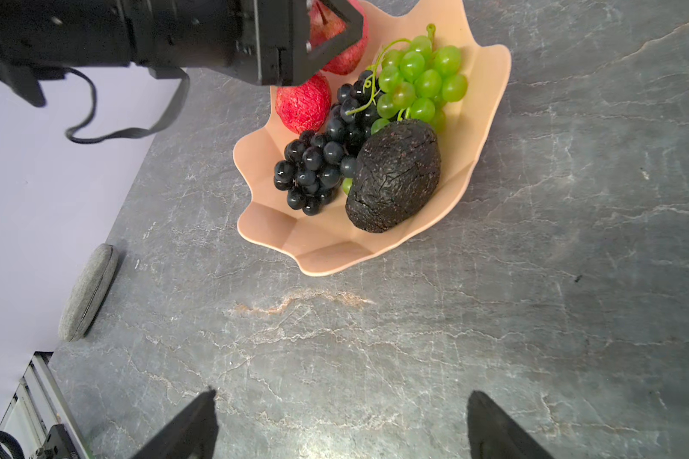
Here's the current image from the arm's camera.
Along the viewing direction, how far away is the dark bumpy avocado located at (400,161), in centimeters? 18.3 cm.
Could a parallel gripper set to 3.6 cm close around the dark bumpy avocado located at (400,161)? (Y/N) N.
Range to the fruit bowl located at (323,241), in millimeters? 254 mm.
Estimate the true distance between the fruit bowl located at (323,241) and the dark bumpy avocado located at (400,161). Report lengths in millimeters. 100 mm.
